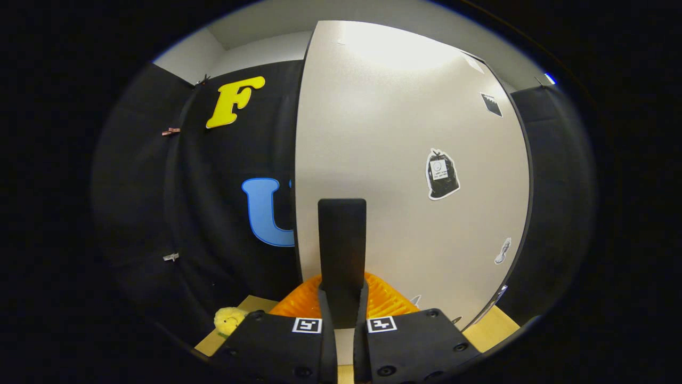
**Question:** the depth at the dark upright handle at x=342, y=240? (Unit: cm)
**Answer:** Maybe 11 cm.

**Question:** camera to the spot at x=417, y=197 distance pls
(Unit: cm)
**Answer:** I'd say 16 cm.

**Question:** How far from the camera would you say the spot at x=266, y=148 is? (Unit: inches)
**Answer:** Maybe 24 in.

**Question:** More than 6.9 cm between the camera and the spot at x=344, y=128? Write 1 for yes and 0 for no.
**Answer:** 1

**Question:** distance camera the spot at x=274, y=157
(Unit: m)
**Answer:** The camera is 0.60 m from the spot at x=274, y=157.

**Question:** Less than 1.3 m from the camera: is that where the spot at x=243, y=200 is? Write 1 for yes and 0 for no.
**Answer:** 1

